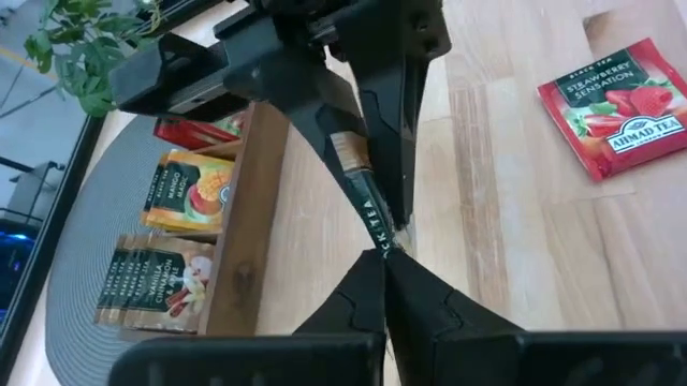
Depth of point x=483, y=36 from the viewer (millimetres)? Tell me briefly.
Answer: Estimated at 273 mm.
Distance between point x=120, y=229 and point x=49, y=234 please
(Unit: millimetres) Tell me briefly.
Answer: Around 159 mm.
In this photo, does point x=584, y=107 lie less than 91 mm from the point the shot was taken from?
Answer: no
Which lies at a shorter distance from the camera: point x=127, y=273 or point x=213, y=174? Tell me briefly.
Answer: Going with point x=127, y=273.
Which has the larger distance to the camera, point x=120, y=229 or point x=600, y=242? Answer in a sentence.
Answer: Point x=120, y=229 lies farther out.
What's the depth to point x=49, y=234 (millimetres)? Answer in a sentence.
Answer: That's 486 mm.
